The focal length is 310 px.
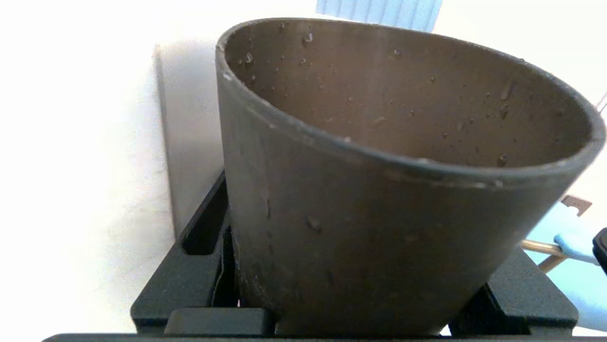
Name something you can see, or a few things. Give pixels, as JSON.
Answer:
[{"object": "cup", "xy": [379, 214]}]

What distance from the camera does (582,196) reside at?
1.132m

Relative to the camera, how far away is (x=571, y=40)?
88.1 centimetres

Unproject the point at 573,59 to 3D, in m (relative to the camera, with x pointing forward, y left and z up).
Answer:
(0.904, -0.791, 0.339)

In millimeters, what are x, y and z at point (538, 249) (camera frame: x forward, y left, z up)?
(578, -440, -142)

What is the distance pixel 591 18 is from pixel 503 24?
211 millimetres

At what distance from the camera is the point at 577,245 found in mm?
555

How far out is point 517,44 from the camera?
0.915 metres

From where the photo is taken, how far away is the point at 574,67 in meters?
0.914

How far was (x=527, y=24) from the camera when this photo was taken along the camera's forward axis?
88.2cm

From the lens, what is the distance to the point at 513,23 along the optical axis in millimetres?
887

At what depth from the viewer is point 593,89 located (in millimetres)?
936
